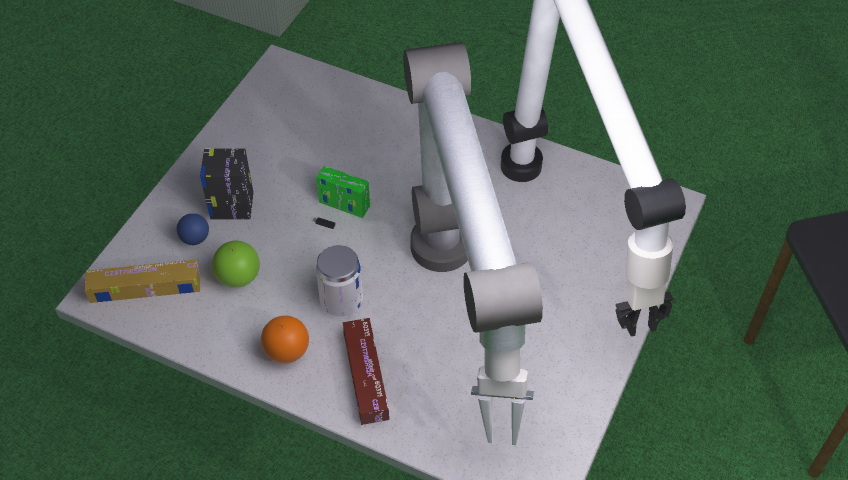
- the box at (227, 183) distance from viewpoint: 6.5 feet
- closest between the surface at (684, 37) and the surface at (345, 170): the surface at (345, 170)
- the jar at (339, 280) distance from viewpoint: 6.0 feet
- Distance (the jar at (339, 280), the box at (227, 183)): 1.0 feet
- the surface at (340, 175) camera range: 6.6 feet
